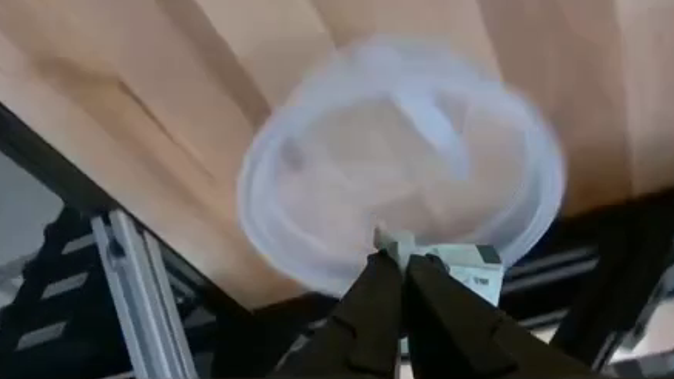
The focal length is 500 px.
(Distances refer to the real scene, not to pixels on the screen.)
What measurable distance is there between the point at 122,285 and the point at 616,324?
9.00 inches

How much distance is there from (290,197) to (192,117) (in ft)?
0.185

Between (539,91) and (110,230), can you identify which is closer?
(539,91)

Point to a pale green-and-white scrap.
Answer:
(452, 267)

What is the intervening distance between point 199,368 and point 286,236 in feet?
0.477

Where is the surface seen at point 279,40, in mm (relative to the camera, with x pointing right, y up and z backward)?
(-20, 53, -178)

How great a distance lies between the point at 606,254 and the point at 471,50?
12.2 centimetres

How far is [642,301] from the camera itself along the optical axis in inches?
7.98

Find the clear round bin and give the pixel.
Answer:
(397, 162)

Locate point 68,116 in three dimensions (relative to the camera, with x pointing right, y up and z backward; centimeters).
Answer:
(-10.8, 3.0, -20.5)

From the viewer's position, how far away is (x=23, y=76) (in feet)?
0.630

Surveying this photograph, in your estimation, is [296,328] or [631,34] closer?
[631,34]

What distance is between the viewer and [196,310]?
0.957ft

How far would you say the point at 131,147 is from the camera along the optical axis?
21.6 cm

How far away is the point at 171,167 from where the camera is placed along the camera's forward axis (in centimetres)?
22.4

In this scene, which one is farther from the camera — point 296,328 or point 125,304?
point 296,328

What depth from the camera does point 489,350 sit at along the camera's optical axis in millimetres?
64

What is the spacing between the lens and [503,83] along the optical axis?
189 mm

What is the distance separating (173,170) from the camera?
0.225 meters
